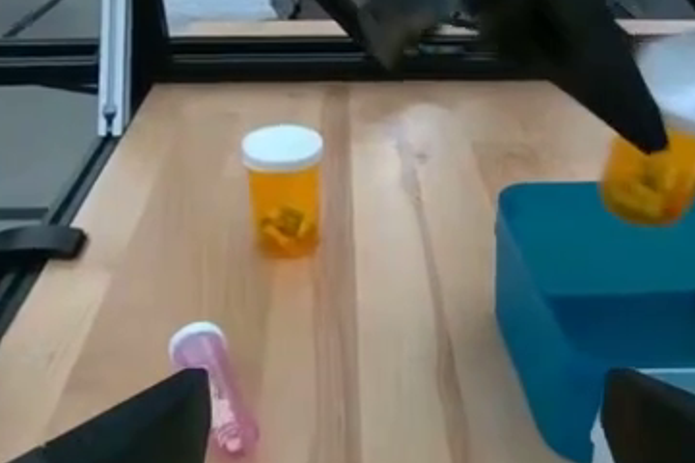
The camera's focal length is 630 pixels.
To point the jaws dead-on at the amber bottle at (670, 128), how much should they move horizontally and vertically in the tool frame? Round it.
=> Right 4 inches, then up 1 inch.
